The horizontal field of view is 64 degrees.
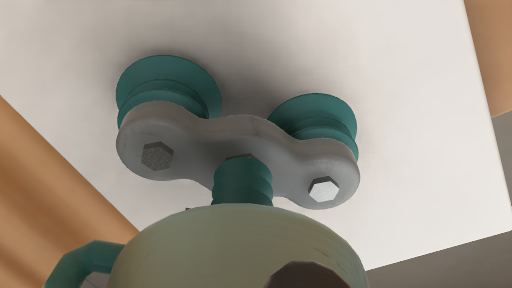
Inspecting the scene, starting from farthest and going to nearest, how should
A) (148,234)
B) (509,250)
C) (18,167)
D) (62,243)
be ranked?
(509,250) > (62,243) > (18,167) > (148,234)

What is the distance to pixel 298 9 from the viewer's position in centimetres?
11.3

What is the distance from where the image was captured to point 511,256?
1.542 metres

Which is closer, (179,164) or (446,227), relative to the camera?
(179,164)

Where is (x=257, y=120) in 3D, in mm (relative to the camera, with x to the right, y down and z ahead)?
(0, -6, 111)

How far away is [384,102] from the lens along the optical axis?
13.0 centimetres

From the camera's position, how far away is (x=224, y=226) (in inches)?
2.54

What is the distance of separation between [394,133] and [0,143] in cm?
19.2

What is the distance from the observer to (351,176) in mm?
117

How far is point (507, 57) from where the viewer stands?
0.565 feet

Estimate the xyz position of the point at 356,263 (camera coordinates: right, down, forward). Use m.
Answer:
(0.018, 0.021, 0.072)

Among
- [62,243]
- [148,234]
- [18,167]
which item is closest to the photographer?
[148,234]

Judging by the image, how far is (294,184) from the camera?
0.118 m

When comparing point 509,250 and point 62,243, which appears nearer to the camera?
point 62,243

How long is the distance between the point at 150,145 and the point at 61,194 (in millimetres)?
151

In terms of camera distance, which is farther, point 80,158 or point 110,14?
point 80,158

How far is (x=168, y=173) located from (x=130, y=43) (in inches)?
1.60

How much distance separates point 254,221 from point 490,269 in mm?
1844

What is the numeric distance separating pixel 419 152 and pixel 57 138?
0.127m

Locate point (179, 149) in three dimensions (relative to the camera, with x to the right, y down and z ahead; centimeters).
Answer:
(-2.0, 0.1, 10.8)

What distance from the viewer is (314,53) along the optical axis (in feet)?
0.396

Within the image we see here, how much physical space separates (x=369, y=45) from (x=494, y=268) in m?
1.797

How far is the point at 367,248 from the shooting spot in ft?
0.565
